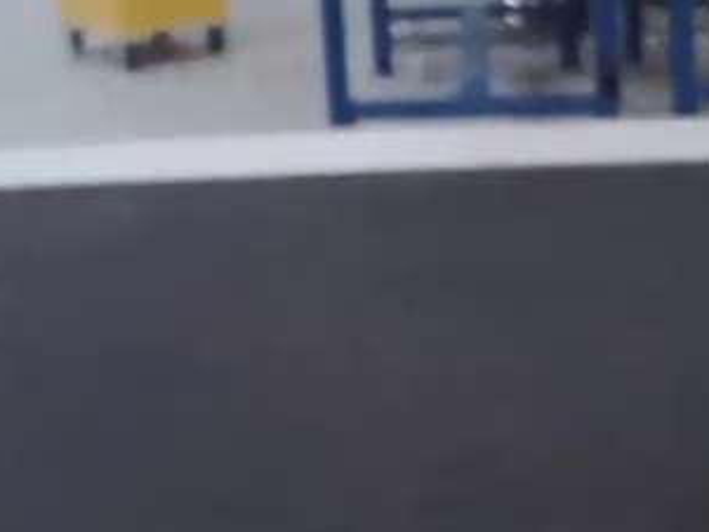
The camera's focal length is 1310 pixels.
(1) Next: depth of the point at (406, 88) minus depth of the point at (295, 311).
Solution: About 326 cm
(2) Would the point at (201, 304) be more than 130 cm from the camera in this shot?
Solution: Nope
(3) Tell me how far into the scene the point at (76, 41) sits, measured from the camera.
Solution: About 502 cm
(4) Find the difference in distance from the camera, the point at (8, 109) versus the point at (606, 163).
Solution: About 322 cm
(5) At what distance from the camera does the point at (316, 399) appear?
Solution: About 64 cm
